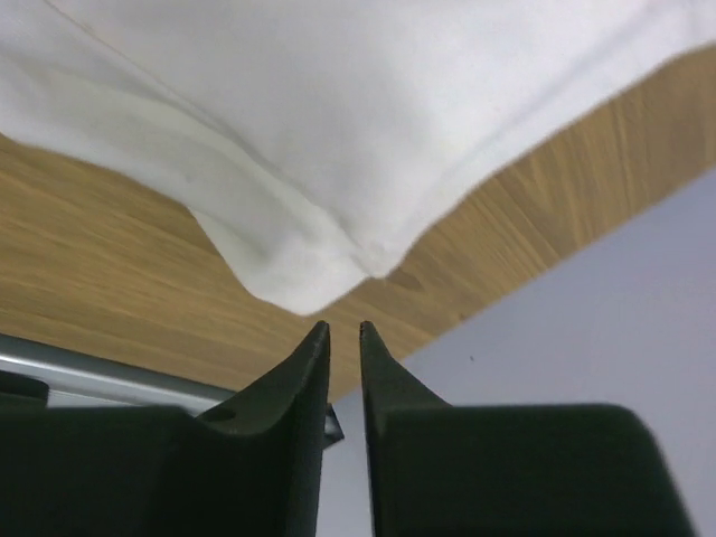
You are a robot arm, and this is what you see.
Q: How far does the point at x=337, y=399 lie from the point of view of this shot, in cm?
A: 31.7 cm
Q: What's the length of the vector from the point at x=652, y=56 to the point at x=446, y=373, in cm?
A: 22.5 cm
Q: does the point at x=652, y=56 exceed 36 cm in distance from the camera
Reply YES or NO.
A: NO
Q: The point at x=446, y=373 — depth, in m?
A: 0.318 m
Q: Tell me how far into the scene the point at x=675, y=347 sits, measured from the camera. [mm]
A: 253 mm
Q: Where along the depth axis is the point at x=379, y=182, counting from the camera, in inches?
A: 6.5 in
